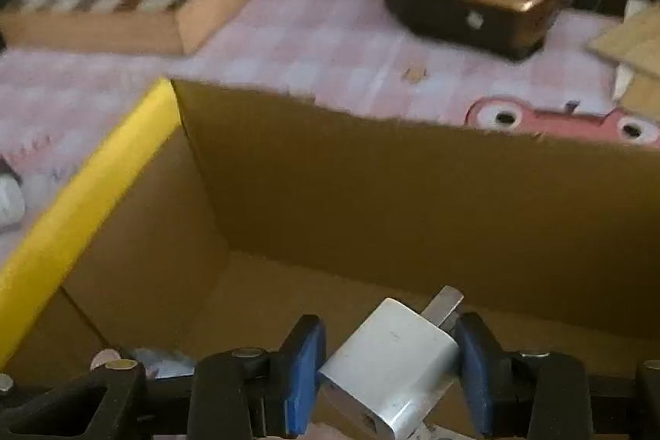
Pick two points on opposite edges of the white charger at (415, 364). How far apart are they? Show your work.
True size ≈ 2.4 cm
Opposite edges: (365, 319), (445, 391)
Apparent size = √((445 - 365)² + (391 - 319)²) = 108 px
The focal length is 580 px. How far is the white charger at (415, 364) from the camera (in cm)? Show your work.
Distance = focal length × true size / apparent size = 580 × 2.4 / 108 = 12.9 cm
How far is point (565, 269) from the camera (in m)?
0.232
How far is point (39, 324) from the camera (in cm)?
17.6
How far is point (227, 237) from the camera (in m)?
0.302
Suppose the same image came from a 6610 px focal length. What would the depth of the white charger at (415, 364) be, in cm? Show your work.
Distance = focal length × true size / apparent size = 6610 × 2.4 / 108 = 146.9 cm
